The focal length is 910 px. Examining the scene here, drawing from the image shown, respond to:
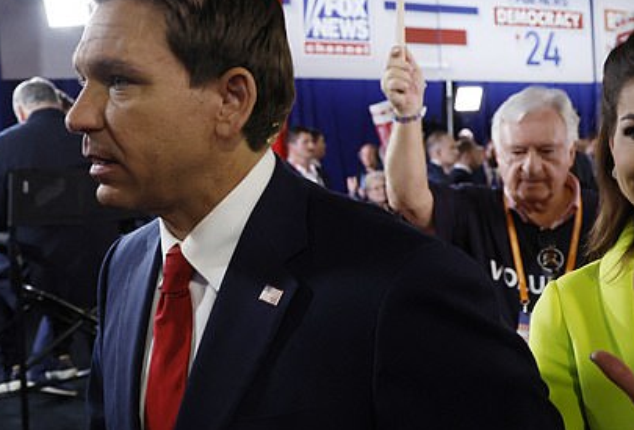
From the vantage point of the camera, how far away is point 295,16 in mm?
7356

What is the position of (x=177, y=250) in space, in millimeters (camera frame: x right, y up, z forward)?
(-177, -46, 1143)

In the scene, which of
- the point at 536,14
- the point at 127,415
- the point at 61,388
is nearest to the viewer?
the point at 127,415

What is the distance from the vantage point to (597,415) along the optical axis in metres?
1.21

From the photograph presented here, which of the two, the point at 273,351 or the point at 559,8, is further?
the point at 559,8

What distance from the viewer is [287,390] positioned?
977 mm

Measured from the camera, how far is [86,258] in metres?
4.04

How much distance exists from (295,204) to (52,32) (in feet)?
24.7

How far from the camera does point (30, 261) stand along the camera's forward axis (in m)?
4.02

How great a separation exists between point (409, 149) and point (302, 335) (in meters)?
1.28

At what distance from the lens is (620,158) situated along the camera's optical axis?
1227mm

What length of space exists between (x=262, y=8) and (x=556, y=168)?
125 cm

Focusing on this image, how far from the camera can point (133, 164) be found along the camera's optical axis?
3.59ft

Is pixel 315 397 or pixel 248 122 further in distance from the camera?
pixel 248 122

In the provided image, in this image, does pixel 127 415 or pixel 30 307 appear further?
pixel 30 307

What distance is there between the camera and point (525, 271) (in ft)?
7.28

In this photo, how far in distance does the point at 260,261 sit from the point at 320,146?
612cm

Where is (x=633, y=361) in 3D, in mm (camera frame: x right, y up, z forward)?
(406, -189, 1180)

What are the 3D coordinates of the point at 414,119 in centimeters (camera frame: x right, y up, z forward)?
(23, 23, 218)

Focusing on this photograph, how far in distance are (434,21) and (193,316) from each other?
7.60 metres

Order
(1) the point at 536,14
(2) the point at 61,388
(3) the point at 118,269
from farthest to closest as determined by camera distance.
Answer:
(1) the point at 536,14, (2) the point at 61,388, (3) the point at 118,269

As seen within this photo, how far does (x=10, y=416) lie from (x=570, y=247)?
130 inches

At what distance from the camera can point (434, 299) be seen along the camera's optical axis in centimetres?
95
